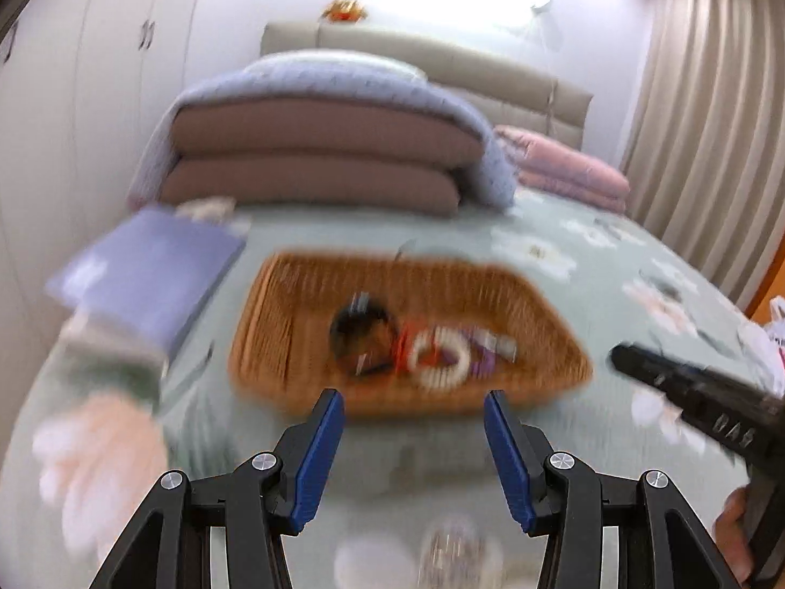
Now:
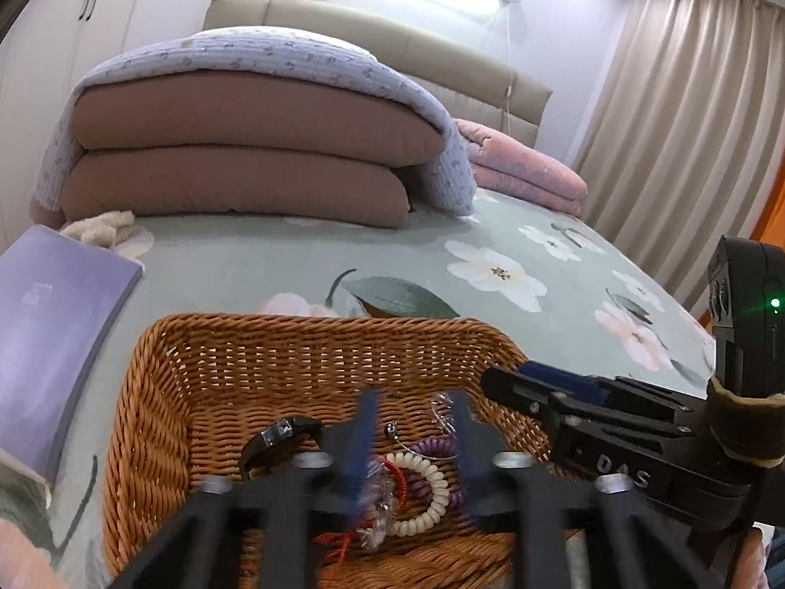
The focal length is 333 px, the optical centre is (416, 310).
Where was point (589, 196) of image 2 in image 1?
[635, 193]
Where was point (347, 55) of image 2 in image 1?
[398, 80]
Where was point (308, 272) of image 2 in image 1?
[377, 246]
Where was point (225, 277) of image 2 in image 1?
[313, 247]
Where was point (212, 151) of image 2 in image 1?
[296, 158]
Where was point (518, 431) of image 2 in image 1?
[528, 340]
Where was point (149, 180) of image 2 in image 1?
[244, 179]
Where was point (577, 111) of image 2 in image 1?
[619, 112]
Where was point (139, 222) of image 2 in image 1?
[238, 209]
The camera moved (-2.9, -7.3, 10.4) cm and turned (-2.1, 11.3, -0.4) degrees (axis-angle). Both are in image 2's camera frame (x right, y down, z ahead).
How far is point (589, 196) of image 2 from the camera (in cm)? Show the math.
Same point in image 1: (635, 193)
Lens distortion: too large to triangulate
Depth ≈ 186.7 cm
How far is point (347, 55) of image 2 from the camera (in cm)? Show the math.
Same point in image 1: (398, 80)
Lens distortion: too large to triangulate
Depth ≈ 37.3 cm
